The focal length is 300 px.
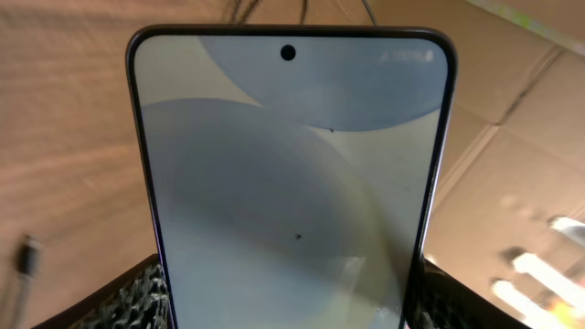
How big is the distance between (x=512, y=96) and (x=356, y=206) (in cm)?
86.6

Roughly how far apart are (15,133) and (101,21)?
79 mm

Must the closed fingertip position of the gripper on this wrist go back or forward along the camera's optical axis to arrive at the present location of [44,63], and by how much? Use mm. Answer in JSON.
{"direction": "forward", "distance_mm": 61}

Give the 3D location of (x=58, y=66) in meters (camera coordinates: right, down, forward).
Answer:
(-0.130, -0.055, 0.164)

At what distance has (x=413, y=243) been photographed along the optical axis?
80 mm

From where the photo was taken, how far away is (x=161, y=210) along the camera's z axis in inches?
3.09

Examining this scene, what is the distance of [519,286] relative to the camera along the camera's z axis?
2.799 ft

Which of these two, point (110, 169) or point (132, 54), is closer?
point (132, 54)

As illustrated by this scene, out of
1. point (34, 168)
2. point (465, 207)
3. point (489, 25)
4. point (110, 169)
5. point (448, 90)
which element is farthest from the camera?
point (465, 207)

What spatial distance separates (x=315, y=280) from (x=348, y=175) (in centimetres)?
3.3

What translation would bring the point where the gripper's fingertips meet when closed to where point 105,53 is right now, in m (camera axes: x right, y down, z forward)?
(-0.117, -0.104, 0.089)

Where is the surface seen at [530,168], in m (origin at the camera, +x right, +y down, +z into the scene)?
(0.617, 0.010, 0.764)

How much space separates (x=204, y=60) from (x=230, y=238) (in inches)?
1.82

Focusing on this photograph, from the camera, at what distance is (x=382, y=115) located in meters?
0.068

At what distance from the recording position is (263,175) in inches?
2.95

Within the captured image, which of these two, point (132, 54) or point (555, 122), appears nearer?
point (132, 54)

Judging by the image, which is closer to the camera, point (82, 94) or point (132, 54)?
point (132, 54)

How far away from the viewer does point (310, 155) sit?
0.072 m

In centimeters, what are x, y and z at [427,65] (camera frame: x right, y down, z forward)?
(2.9, -2.1, 6.3)

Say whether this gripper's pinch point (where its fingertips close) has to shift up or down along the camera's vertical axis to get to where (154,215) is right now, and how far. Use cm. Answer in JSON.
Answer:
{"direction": "up", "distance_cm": 2.0}

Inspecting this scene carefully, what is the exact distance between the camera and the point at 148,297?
0.078 metres

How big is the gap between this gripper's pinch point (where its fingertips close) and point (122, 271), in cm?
34.8

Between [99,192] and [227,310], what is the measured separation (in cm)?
21.5

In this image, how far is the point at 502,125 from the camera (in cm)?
75.9

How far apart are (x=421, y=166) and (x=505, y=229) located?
3.137 feet

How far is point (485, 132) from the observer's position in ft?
2.539

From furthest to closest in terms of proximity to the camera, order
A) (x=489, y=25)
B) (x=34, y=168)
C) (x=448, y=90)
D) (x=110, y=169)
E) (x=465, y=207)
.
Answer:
1. (x=465, y=207)
2. (x=489, y=25)
3. (x=110, y=169)
4. (x=34, y=168)
5. (x=448, y=90)
